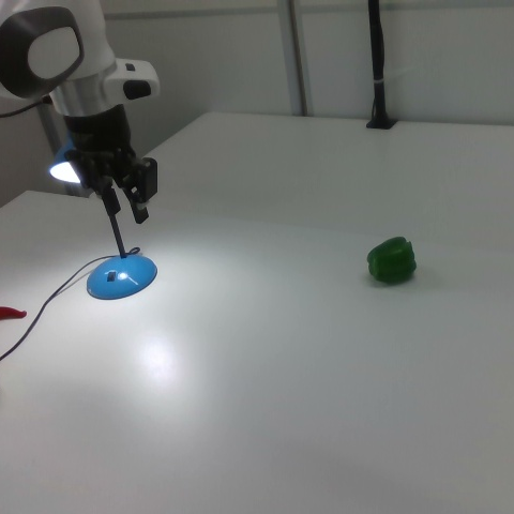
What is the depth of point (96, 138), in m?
0.811
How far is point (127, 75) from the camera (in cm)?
78.5
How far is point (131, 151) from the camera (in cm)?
85.1
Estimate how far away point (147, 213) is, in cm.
91.3
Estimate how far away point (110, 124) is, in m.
0.810
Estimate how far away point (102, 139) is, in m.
0.814
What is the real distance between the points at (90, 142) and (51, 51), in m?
0.152
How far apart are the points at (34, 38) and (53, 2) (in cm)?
5.9
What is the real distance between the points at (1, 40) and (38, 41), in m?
0.034
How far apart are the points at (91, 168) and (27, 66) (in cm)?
22.6
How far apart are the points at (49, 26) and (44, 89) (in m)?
0.065
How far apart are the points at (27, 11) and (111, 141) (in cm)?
19.4
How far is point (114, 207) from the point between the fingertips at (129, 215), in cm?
2.6
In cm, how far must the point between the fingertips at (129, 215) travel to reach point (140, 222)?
3.2
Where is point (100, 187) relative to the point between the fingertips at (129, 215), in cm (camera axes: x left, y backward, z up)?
3.2, 3.1, 3.7
